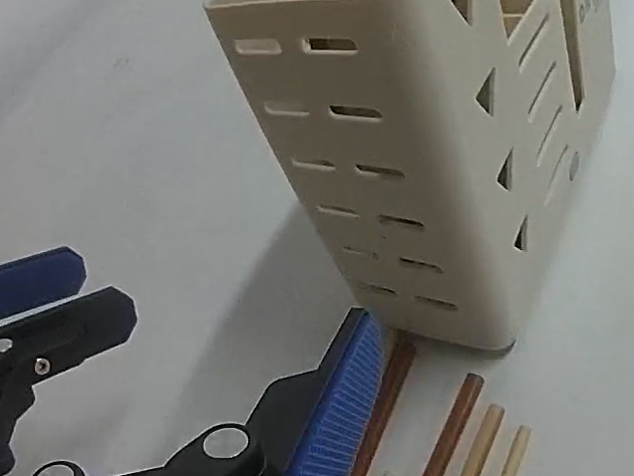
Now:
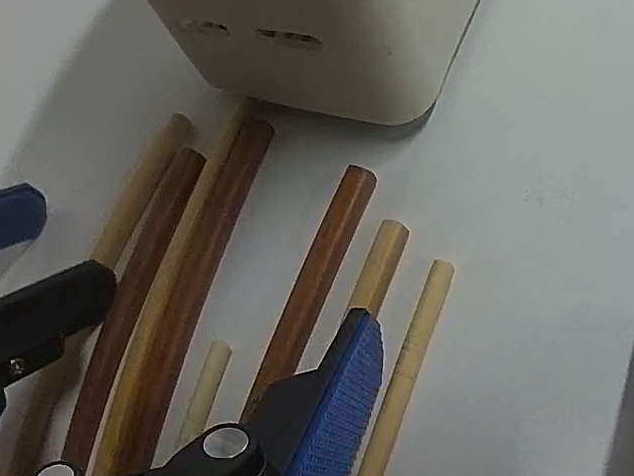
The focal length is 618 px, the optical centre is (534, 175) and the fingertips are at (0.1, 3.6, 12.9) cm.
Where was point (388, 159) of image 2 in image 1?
[491, 369]
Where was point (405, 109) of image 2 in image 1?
[502, 343]
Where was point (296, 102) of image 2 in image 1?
[429, 333]
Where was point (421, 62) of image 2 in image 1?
[508, 300]
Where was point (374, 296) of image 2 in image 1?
[483, 452]
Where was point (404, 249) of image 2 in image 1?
[501, 422]
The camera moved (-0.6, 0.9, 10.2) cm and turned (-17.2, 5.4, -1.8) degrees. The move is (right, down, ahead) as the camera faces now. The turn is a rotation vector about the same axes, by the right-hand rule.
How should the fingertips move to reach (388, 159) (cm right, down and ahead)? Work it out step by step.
Same point in image 1: (491, 369)
Lens distortion: small
Corrected for the turn = (491, 369) rotated by (17.2, -5.4, 1.8) degrees = (432, 176)
Parallax in x = 432 - 388 = 44 px
Pixels from centre = 432 - 534 = -102 px
Depth = (focal length * move right - pixels from centre * move ahead) / parallax = (618 * (-0.6) - (-102) * 10.2) / 44 = (-370.8 - (-1040.4)) / 44 = 669.6 / 44 = 15.2 cm
Right of the camera = (x - centre x) * depth / focal length = (388 - 534) * 15.2 / 618 = -3.6 cm
Down from the camera = (y - centre y) * depth / focal length = (159 - 175) * 15.2 / 618 = -0.4 cm
From the fingertips = (right, down, depth) - fingertips = (-3.6, -0.4, 15.2) - (0.1, 3.6, 12.9) = (-3.7, -4.0, 2.3) cm
Would the fingertips close on that exact spot? no
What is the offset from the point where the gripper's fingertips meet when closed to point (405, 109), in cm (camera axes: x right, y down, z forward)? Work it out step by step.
Same point in image 1: (502, 343)
Lens distortion: too large to triangulate
Depth by eye: about 14.9 cm
Right of the camera = (x - centre x) * depth / focal length = (405 - 534) * 14.9 / 618 = -3.1 cm
Down from the camera = (y - centre y) * depth / focal length = (109 - 175) * 14.9 / 618 = -1.6 cm
From the fingertips = (right, down, depth) - fingertips = (-3.1, -1.6, 14.9) - (0.1, 3.6, 12.9) = (-3.2, -5.2, 2.0) cm
Would the fingertips close on that exact spot? no
